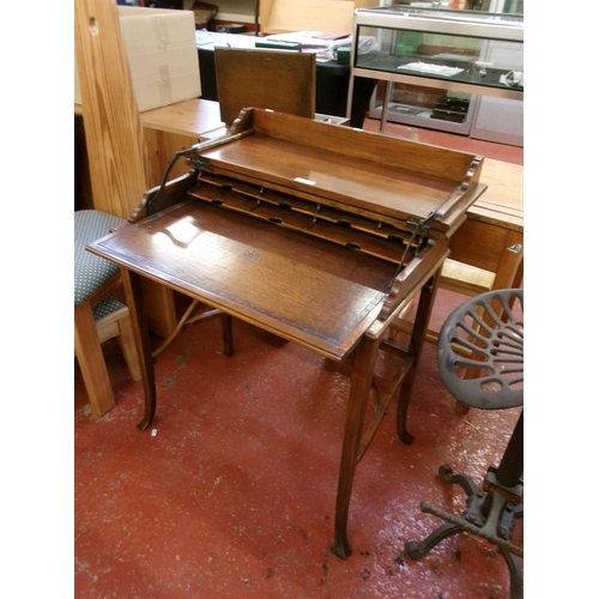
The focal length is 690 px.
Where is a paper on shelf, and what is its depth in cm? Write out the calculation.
Pixel: (430, 68)
Edge pixels: (399, 66), (461, 71)
Size in pixels = √((461 - 399)² + (71 - 66)²) = 62 px
Real size ≈ 24.9 cm
Distance = focal length · real size / size in pixels = 690 · 24.9 / 62 = 277.1 cm
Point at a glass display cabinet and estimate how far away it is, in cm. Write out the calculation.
Pixel: (441, 66)
Edge pixels: (352, 47), (522, 84)
Size in pixels = √((522 - 352)² + (84 - 47)²) = 174 px
Real size ≈ 69.7 cm
Distance = focal length · real size / size in pixels = 690 · 69.7 / 174 = 276.4 cm
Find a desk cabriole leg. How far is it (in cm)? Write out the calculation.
Pixel: (352, 437)
Edge pixels: (336, 555), (367, 339)
Size in pixels = √((367 - 336)² + (555 - 339)²) = 218 px
Real size ≈ 50.4 cm
Distance = focal length · real size / size in pixels = 690 · 50.4 / 218 = 159.5 cm
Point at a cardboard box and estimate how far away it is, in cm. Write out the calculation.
Pixel: (159, 55)
Edge pixels: (151, 8), (167, 104)
Size in pixels = √((167 - 151)² + (104 - 8)²) = 97 px
Real size ≈ 31.6 cm
Distance = focal length · real size / size in pixels = 690 · 31.6 / 97 = 224.8 cm
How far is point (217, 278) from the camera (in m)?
1.575
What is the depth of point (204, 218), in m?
1.777
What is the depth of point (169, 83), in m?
2.312
